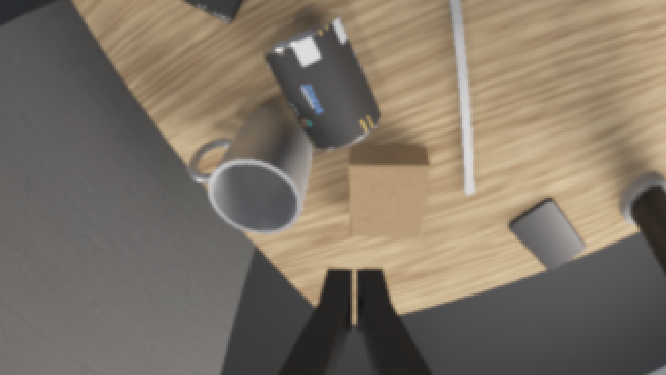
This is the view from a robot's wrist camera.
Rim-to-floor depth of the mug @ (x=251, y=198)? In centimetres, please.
10.1
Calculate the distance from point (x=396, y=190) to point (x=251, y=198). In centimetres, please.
15.4
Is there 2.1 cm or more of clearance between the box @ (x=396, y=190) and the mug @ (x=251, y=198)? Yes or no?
yes
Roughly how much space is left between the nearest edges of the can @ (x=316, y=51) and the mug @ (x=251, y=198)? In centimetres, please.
0.7
